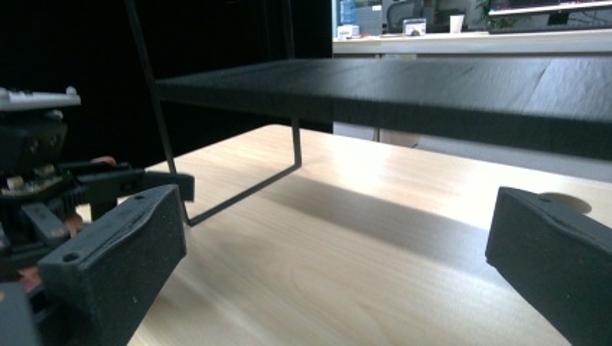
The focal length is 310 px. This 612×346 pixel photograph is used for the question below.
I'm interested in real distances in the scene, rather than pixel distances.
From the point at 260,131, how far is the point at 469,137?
1.859ft

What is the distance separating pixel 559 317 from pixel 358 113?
119mm

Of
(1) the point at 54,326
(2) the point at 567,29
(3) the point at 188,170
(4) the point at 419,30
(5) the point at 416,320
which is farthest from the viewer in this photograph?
(4) the point at 419,30

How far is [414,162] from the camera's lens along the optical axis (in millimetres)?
469

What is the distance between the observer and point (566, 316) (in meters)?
0.069

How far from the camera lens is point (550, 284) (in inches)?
2.84

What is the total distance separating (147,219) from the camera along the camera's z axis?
2.89 inches

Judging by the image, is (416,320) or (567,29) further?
(567,29)

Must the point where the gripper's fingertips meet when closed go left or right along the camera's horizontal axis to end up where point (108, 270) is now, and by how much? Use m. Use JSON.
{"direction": "left", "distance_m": 0.047}

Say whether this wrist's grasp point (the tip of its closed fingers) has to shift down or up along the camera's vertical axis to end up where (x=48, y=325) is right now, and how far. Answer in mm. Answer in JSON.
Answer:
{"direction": "down", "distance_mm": 20}

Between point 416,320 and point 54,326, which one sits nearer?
point 54,326

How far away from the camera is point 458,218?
1.106 ft

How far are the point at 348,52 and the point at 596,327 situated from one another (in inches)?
73.38

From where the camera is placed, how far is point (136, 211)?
75 millimetres

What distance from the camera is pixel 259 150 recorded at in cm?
56.0

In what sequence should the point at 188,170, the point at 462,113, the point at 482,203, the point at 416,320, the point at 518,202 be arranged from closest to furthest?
the point at 518,202, the point at 462,113, the point at 416,320, the point at 482,203, the point at 188,170

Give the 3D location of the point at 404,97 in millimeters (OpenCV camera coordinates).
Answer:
(49, -38, 156)

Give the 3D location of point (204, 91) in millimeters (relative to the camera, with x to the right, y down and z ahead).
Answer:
(-81, -65, 251)

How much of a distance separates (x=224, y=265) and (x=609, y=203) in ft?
1.390

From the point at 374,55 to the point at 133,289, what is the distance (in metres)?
1.793

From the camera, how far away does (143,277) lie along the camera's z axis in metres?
0.071

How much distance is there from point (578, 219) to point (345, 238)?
9.54 inches

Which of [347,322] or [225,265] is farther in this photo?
[225,265]

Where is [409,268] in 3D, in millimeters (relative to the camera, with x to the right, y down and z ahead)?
(89, 82, 268)

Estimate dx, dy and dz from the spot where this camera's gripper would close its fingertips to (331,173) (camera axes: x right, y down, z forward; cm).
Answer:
(2.8, -0.5, 33.6)

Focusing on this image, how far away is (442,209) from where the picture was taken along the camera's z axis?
0.353 meters

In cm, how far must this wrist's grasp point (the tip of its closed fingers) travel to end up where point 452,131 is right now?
6.8
